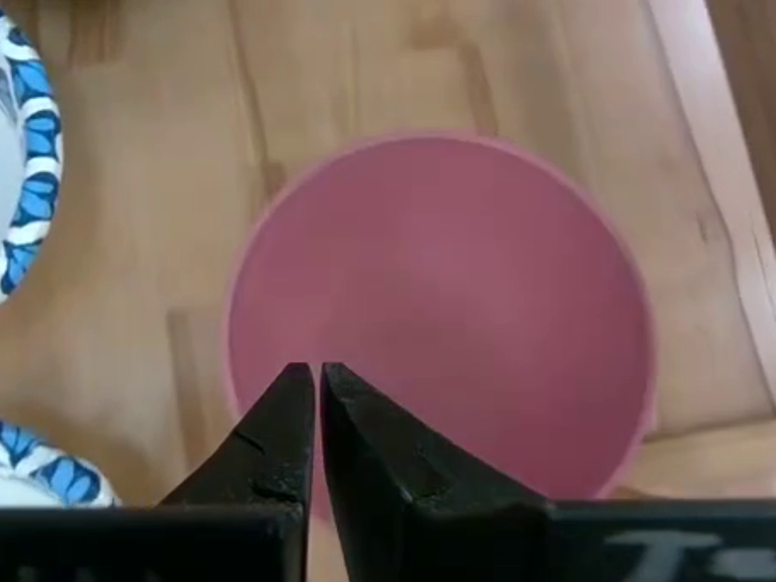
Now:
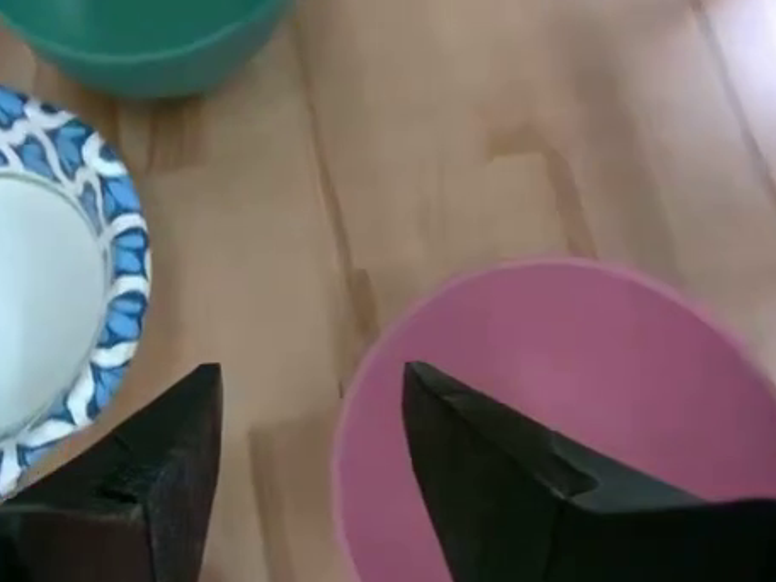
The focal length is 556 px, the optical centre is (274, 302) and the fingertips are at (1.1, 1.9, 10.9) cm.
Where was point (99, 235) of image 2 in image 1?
[15, 124]
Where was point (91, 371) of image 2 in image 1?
[3, 249]
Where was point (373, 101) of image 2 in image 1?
out of view
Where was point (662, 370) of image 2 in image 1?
[537, 245]
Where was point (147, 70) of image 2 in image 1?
out of view
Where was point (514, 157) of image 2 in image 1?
[430, 51]
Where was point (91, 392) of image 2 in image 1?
[4, 267]
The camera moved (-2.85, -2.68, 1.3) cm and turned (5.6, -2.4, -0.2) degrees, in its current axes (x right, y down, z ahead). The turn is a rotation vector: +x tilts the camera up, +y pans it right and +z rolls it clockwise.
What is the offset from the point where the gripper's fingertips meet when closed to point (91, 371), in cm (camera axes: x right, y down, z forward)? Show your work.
In image 1: (3, 249)
Lens distortion: small
With the camera's turn undone = (3, 249) rotated by (-5.6, 2.4, 0.2) degrees = (33, 303)
Shift in y = 303 - 371 = -68 px
Pixels from centre = 303 - 302 = 1 px
Depth = (focal length * move down - pixels from centre * move ahead) / shift = (556 * (-2.68) - 1 * 1.3) / (-68) = (-1490.08 - 1.3) / (-68) = -1491.38 / (-68) = 21.9 cm
Right of the camera = (x - centre x) * depth / focal length = (91 - 274) * 21.9 / 556 = -7.2 cm
Down from the camera = (y - centre y) * depth / focal length = (371 - 302) * 21.9 / 556 = 2.7 cm
Offset = (right, down, depth) - fingertips = (-7.2, 2.7, 21.9) - (1.1, 1.9, 10.9) = (-8.3, 0.8, 11.0) cm
Between the fingers? no
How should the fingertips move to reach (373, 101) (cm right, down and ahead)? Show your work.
In image 1: out of view, so can't triangulate
Depth ≈ 28.5 cm
Right of the camera = (x - centre x) * depth / focal length = (373 - 274) * 28.5 / 556 = 5.1 cm
Down from the camera = (y - centre y) * depth / focal length = (101 - 302) * 28.5 / 556 = -10.3 cm
Offset = (right, down, depth) - fingertips = (5.1, -10.3, 28.5) - (1.1, 1.9, 10.9) = (4.0, -12.2, 17.6) cm
Between the fingers? no
